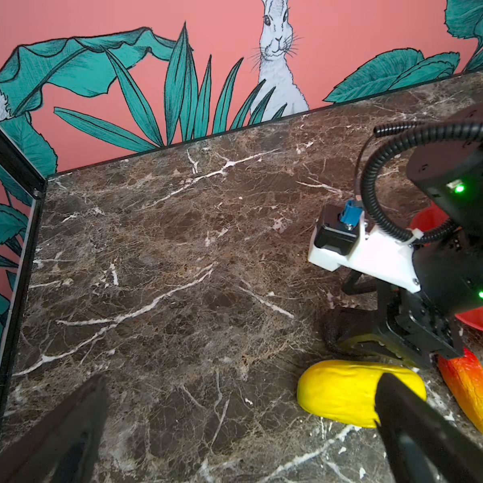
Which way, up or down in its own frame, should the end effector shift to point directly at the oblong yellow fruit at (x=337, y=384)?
The gripper should go down.

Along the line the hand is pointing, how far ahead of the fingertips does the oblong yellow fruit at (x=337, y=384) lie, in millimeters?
Roughly 117 mm.

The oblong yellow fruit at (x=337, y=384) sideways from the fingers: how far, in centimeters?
It comes to 9.8 cm to the right.

